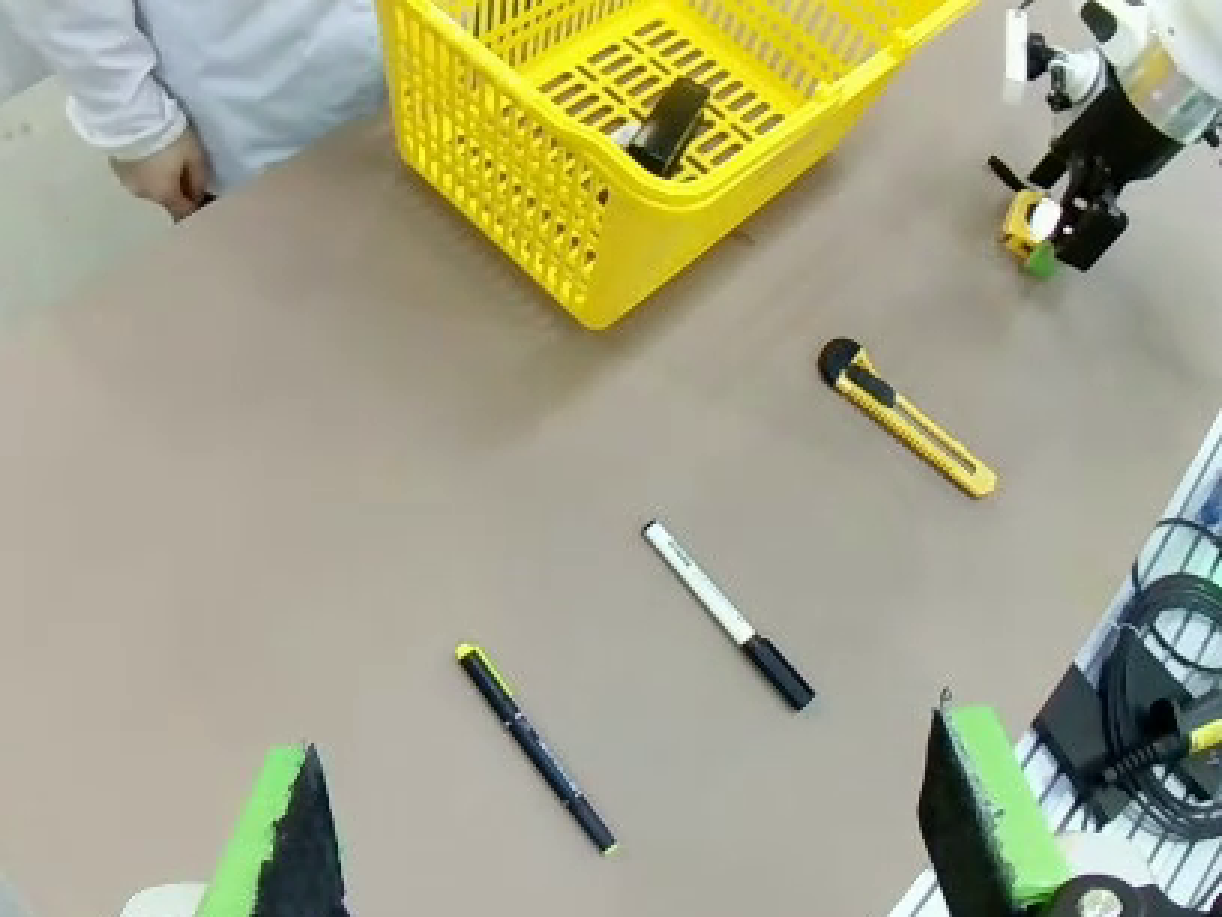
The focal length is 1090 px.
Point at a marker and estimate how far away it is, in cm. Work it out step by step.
Position in the image: (753, 645)
Opposite edges: (648, 522), (805, 703)
Apparent span = √((805 - 648)² + (703 - 522)²) = 240 px
Actual span ≈ 13.7 cm
Depth = focal length × actual span / apparent span = 1090 × 13.7 / 240 = 62.2 cm
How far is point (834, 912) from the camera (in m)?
0.538
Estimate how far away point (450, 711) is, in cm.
55.5
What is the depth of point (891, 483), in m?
0.665
